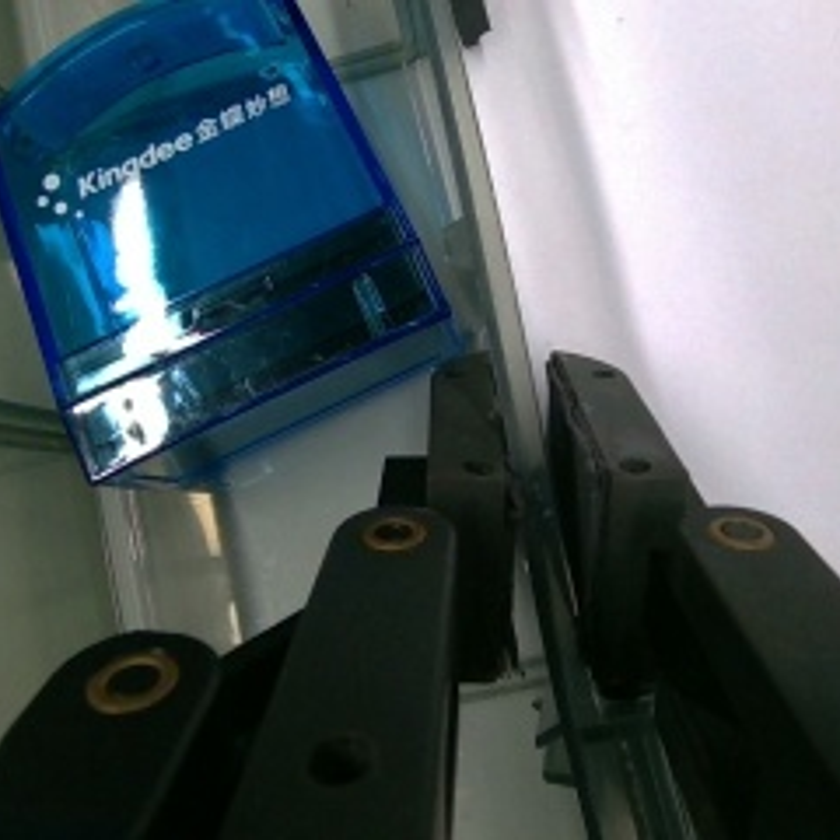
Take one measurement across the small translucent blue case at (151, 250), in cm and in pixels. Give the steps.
True size: about 4.8 cm
Opposite edges: (30, 310), (365, 144)
Size in pixels = sqrt((365 - 30)^2 + (310 - 144)^2) = 374 px
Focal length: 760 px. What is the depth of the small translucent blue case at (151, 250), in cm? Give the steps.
Depth = focal length * true size / size in pixels = 760 * 4.8 / 374 = 9.8 cm
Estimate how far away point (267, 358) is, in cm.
9.3
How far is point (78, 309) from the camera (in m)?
0.096
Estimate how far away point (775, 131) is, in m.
0.114
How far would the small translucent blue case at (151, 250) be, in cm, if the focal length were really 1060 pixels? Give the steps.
Depth = focal length * true size / size in pixels = 1060 * 4.8 / 374 = 13.6 cm
